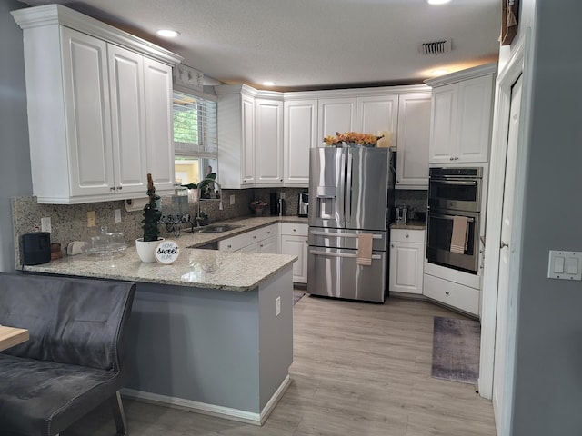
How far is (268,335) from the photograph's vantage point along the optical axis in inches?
98.3

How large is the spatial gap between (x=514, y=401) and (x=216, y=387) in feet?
5.31

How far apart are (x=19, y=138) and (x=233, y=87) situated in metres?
2.63

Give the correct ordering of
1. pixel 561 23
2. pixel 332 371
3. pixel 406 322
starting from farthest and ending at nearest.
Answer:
pixel 406 322
pixel 332 371
pixel 561 23

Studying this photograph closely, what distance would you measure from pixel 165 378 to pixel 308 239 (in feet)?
8.42

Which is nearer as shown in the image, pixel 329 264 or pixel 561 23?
pixel 561 23

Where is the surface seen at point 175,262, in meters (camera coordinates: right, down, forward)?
(-0.78, 0.30, 2.71)

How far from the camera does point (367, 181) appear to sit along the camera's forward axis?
4438mm

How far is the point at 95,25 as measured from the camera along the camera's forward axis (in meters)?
2.63

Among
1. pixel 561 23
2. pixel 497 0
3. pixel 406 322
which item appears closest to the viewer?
pixel 561 23

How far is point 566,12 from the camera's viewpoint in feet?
4.86

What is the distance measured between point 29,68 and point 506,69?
284 centimetres

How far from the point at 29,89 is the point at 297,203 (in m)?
3.70

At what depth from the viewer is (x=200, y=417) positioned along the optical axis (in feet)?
8.09

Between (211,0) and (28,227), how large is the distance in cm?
188

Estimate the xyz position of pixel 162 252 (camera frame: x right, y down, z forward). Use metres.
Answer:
(-0.83, 0.23, 2.61)

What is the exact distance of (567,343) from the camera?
157 cm

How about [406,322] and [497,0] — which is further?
[406,322]

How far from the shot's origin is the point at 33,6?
103 inches

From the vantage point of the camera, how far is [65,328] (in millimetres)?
2199

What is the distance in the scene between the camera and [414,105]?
4742 millimetres

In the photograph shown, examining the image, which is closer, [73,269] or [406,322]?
[73,269]

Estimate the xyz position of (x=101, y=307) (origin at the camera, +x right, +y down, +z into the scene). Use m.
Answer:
(-1.02, 0.48, 2.18)
